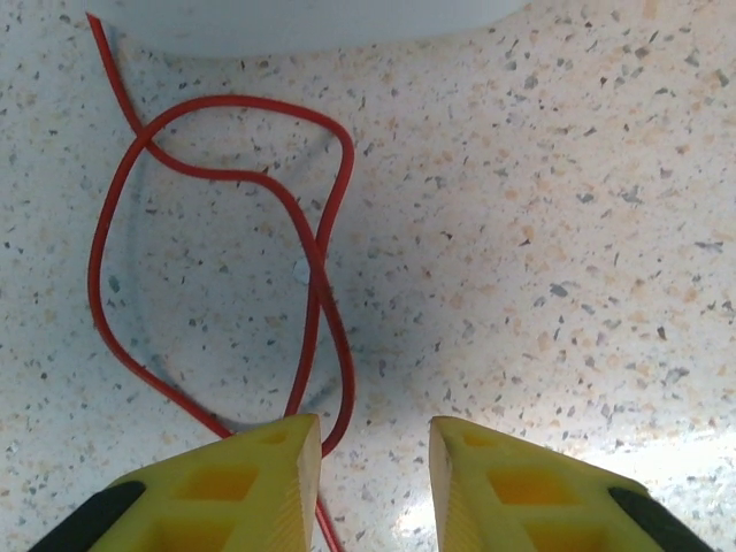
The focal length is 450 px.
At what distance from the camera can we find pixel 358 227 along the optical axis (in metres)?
0.13

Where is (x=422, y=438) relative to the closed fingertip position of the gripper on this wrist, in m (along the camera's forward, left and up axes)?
(0.038, -0.015, -0.014)

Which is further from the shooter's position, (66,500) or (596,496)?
(66,500)

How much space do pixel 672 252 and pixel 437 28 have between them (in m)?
0.09

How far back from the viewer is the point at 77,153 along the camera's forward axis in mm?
143

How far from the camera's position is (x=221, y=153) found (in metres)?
0.14

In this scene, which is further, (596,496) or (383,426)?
(383,426)

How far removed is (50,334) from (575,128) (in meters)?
0.17

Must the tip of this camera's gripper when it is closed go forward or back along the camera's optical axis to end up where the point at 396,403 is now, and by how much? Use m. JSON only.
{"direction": "forward", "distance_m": 0.038}

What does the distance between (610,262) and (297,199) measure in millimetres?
90

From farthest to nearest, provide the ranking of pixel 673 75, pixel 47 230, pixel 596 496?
pixel 47 230 → pixel 673 75 → pixel 596 496

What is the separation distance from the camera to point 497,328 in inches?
4.98

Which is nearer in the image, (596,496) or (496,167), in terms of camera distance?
(596,496)

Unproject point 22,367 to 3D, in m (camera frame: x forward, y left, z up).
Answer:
(0.149, 0.117, -0.031)

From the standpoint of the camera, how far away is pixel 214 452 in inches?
2.87

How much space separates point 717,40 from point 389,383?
0.415ft

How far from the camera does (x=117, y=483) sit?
0.210 feet

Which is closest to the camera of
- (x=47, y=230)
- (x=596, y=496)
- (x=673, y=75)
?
(x=596, y=496)

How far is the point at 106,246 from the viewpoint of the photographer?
0.14m

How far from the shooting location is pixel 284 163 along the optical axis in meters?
0.13

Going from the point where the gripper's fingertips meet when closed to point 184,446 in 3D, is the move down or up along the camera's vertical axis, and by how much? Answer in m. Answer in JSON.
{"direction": "down", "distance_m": 0.020}

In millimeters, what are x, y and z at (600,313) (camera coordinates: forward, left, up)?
(122, -64, -10)

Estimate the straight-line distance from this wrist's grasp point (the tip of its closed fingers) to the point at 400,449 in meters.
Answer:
0.04

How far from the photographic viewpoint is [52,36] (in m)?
0.14

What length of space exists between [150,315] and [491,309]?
105mm

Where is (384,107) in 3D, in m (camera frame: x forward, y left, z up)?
(0.129, -0.005, 0.048)
